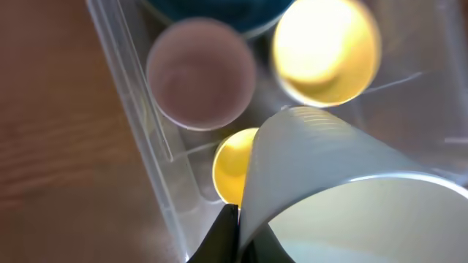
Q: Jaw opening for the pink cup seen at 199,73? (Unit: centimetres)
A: Something like 8 cm.
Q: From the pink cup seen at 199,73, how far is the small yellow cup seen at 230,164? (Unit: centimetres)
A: It comes to 14 cm.
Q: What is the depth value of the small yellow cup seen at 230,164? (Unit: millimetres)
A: About 290 mm from the camera.
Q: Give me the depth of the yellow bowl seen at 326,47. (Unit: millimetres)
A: I'd say 310 mm.
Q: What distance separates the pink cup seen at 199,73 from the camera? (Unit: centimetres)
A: Roughly 18 cm.
